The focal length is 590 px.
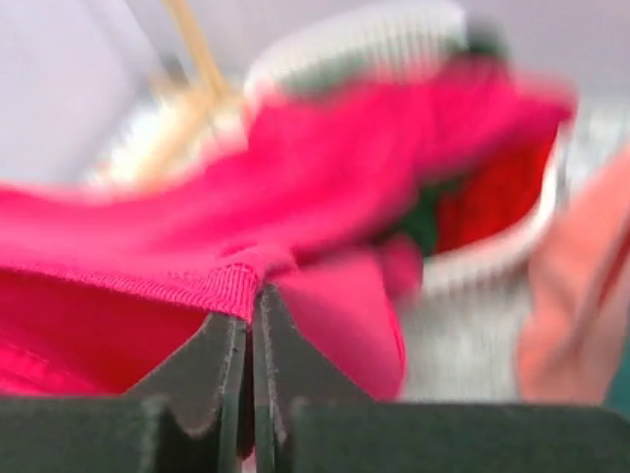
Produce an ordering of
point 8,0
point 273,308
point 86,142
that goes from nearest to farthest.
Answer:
point 273,308, point 8,0, point 86,142

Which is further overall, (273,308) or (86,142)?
(86,142)

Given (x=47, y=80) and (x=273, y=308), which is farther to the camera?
(x=47, y=80)

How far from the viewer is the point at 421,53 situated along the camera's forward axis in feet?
2.17

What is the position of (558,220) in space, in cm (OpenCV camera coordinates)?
(20.5, -1.4, 52.2)

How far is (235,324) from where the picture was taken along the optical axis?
0.11m

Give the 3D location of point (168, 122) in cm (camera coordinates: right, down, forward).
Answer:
(-20.9, -16.1, 82.0)

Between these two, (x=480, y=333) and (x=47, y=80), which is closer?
(x=480, y=333)

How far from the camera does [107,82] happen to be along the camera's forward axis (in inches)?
32.92

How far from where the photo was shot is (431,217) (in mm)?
518

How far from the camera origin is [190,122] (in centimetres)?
76.1

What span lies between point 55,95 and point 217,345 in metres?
0.77

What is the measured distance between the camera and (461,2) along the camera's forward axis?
2.061 ft

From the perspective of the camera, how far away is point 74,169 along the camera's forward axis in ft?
2.67

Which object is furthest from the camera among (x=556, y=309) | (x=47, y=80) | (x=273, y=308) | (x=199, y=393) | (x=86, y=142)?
(x=86, y=142)

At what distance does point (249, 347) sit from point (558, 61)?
2.065ft

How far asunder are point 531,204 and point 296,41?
1.384ft

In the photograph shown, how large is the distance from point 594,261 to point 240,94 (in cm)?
48.8

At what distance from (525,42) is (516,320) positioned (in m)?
0.30

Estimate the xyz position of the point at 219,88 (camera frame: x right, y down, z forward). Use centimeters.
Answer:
(-12.9, -19.9, 78.2)

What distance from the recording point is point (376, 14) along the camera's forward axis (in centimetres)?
68.3

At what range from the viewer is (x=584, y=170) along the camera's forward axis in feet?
1.94

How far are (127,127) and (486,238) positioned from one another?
1.985ft
